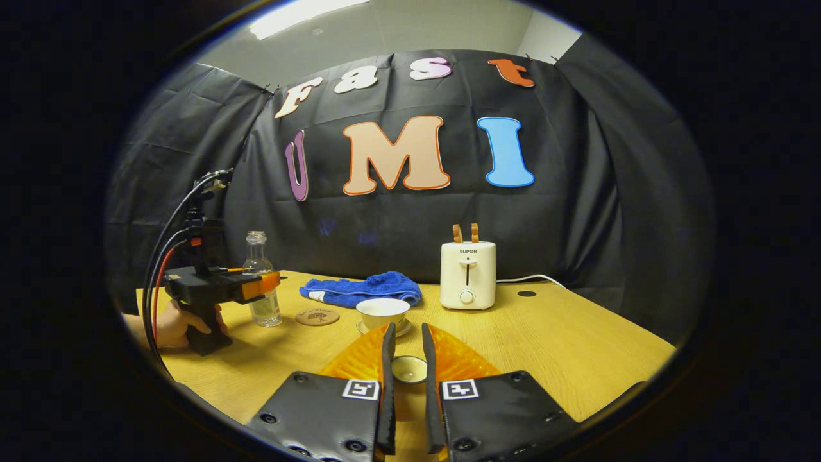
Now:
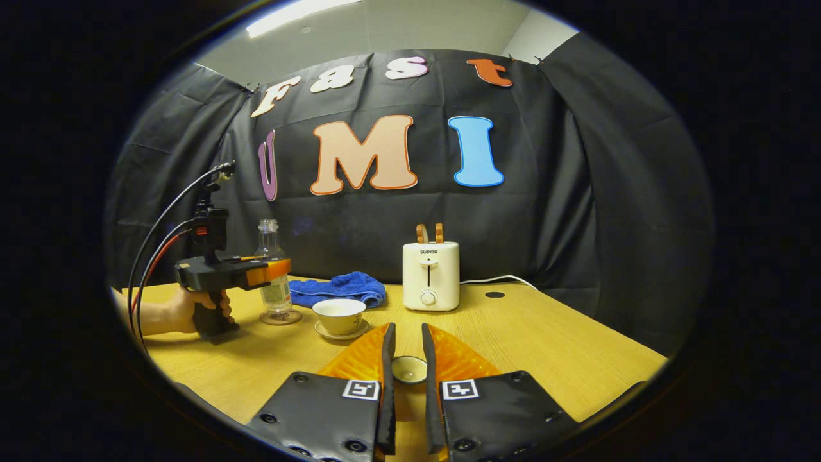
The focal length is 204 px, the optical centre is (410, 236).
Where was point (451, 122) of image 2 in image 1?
[480, 122]
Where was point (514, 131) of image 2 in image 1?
[541, 131]
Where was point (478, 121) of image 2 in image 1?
[507, 122]
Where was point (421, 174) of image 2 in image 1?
[453, 174]
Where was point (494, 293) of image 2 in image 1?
[525, 292]
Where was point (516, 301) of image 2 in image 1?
[546, 300]
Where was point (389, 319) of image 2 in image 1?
[426, 317]
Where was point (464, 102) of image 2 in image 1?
[491, 103]
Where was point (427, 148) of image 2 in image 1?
[458, 148]
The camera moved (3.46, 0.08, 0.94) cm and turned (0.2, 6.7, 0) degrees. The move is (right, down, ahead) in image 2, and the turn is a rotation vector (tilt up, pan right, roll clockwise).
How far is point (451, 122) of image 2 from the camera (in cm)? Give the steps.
Match in image 1: (480, 122)
Lens distortion: too large to triangulate
Depth ~ 61.3 cm
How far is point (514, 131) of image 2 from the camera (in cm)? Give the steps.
Match in image 1: (541, 131)
Lens distortion: too large to triangulate
Depth ~ 58.4 cm
